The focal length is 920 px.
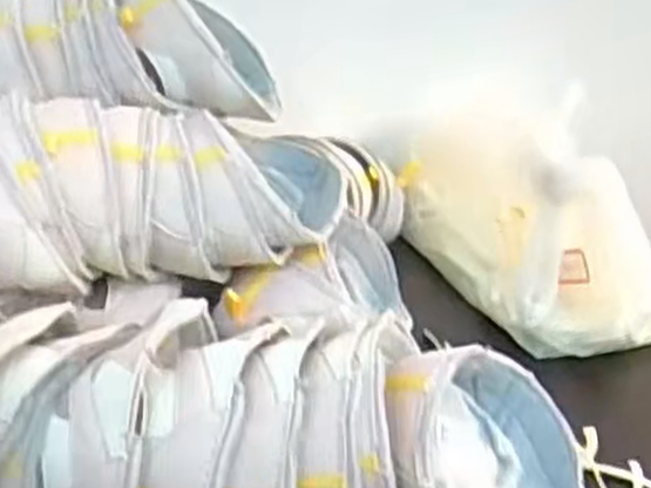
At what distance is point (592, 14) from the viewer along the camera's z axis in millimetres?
1414

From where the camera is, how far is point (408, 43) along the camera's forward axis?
2.977 feet

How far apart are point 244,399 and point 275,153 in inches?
9.63

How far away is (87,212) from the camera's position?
1.592 ft

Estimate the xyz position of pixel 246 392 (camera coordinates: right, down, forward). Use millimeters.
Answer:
(-37, 69, 432)

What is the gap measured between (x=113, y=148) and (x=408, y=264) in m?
0.34

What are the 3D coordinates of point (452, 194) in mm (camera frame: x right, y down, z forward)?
(111, -44, 808)

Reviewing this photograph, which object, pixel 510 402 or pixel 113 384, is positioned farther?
pixel 510 402

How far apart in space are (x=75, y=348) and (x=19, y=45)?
195mm

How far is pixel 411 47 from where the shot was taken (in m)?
0.91

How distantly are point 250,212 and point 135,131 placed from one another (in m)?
0.08

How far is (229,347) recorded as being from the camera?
1.473 ft

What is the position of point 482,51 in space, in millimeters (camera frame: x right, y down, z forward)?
(154, -189, 903)

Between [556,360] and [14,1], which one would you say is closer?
[14,1]

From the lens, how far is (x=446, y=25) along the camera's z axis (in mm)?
914

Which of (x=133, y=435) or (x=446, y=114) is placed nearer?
(x=133, y=435)

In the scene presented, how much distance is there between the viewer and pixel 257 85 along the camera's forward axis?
660 mm

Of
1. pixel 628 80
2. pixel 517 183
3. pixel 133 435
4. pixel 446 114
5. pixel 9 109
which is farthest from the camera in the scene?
pixel 628 80

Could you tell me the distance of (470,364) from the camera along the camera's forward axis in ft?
1.67

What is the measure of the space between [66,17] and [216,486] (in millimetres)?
293

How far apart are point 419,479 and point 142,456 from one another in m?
0.14

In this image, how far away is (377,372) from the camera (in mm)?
460

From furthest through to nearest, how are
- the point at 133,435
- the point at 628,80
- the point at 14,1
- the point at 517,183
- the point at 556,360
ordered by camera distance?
the point at 628,80, the point at 517,183, the point at 556,360, the point at 14,1, the point at 133,435
